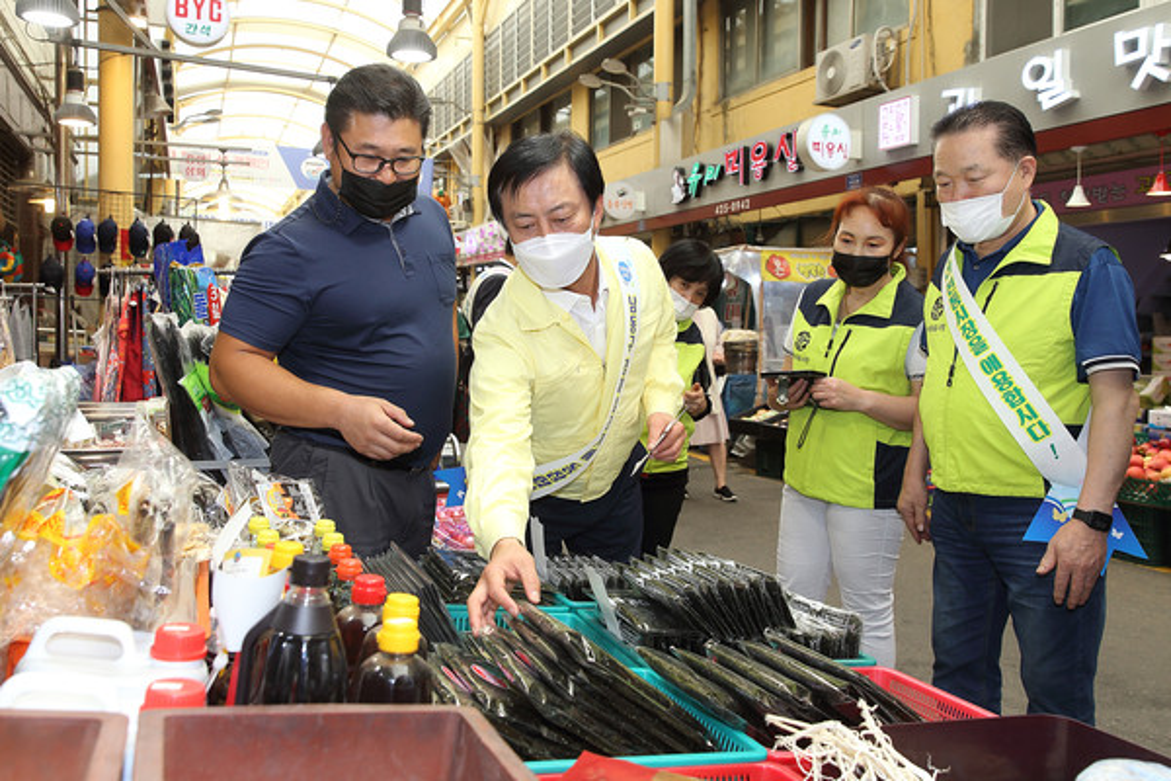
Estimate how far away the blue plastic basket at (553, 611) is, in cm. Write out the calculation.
Opposite edges: (450, 619), (580, 619)
True size ≈ 24.5 cm
Size in pixels = 580 − 450 = 130 px
Focal length ≈ 910 px
Depth = focal length × true size / size in pixels = 910 × 24.5 / 130 = 171.5 cm
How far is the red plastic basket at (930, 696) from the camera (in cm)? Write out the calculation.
Opposite edges: (853, 668), (996, 715)
True size ≈ 24.5 cm
Size in pixels = √((996 − 853)² + (715 − 668)²) = 151 px
Depth = focal length × true size / size in pixels = 910 × 24.5 / 151 = 147.6 cm
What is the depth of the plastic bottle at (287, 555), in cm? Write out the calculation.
Opposite edges: (272, 552), (303, 552)
True size ≈ 4.0 cm
Size in pixels = 303 − 272 = 31 px
Depth = focal length × true size / size in pixels = 910 × 4.0 / 31 = 117.4 cm
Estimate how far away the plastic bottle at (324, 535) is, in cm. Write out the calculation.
Opposite edges: (323, 518), (323, 551)
True size ≈ 5.5 cm
Size in pixels = 551 − 518 = 33 px
Depth = focal length × true size / size in pixels = 910 × 5.5 / 33 = 151.7 cm
